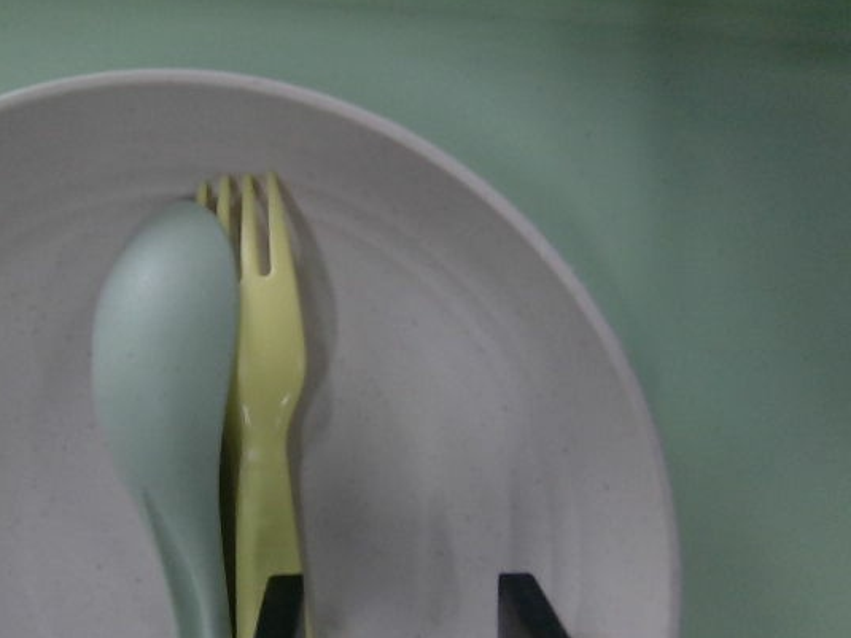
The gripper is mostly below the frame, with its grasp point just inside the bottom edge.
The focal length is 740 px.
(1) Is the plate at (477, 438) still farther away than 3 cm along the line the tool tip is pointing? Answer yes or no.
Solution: no
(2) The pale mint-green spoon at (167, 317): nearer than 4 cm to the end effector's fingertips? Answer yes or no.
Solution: no
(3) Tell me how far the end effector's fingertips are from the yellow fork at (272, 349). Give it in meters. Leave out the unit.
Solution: 0.065
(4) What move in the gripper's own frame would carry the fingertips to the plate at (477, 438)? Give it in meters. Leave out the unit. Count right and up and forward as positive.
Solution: 0.018, 0.037, 0.013
